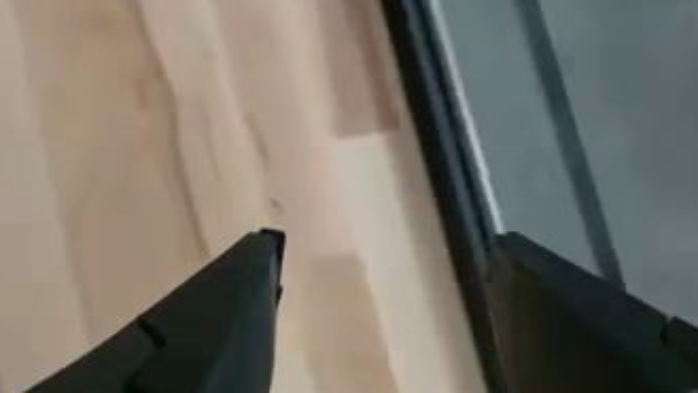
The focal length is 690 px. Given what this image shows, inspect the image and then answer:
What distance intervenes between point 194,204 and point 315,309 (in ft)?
0.243

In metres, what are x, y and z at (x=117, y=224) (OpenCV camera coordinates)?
(-0.095, 0.011, 0.283)

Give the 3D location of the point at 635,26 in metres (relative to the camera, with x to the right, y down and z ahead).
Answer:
(0.832, -0.494, 1.992)

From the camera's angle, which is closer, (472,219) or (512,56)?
(472,219)

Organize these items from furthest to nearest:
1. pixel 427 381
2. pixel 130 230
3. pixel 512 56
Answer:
1. pixel 512 56
2. pixel 427 381
3. pixel 130 230

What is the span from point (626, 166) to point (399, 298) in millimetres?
1690

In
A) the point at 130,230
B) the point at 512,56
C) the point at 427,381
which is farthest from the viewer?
the point at 512,56

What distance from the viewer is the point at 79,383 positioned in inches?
2.44

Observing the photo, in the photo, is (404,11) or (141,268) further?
(404,11)

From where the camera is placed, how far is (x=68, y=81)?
280mm

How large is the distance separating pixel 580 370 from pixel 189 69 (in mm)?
261

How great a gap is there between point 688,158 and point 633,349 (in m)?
2.169

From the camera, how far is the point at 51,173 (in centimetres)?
27.2

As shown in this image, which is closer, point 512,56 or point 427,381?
point 427,381

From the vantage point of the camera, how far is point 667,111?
6.569ft

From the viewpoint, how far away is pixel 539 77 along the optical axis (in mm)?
1745

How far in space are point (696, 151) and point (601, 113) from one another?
1.336 ft

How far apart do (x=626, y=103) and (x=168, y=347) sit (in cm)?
202.4

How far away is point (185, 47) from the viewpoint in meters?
0.309

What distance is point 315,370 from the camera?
1.046 feet

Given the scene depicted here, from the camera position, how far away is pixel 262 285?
0.282 ft

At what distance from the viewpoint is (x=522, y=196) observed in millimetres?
1653

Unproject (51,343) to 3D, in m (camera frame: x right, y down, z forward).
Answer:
(-0.113, 0.056, 0.264)
